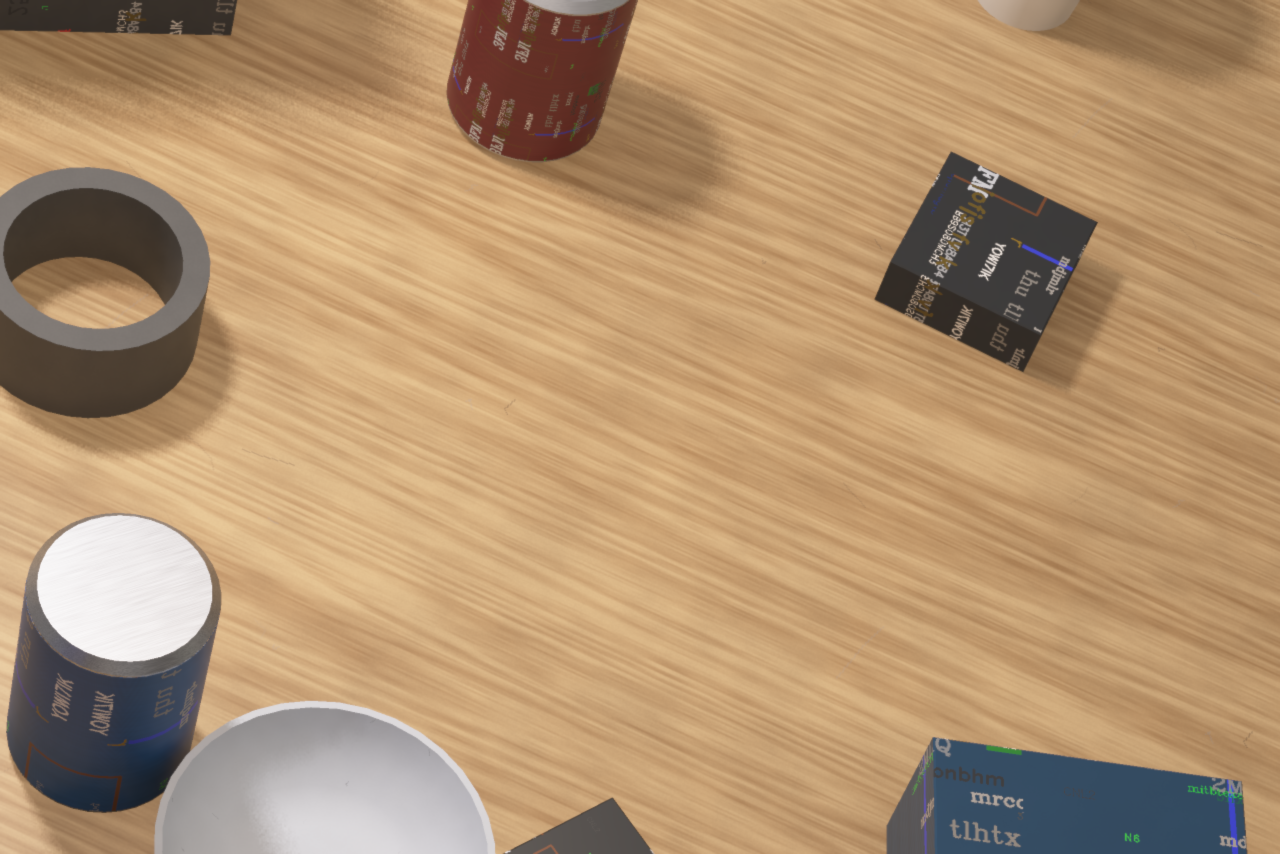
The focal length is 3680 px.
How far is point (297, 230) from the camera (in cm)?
165.5
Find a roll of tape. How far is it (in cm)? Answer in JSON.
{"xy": [120, 237], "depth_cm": 160.7}
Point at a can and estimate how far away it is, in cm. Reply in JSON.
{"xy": [111, 661], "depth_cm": 137.3}
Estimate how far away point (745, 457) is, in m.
1.63
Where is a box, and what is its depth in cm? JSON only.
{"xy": [985, 261], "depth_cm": 169.0}
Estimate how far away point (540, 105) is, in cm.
167.0
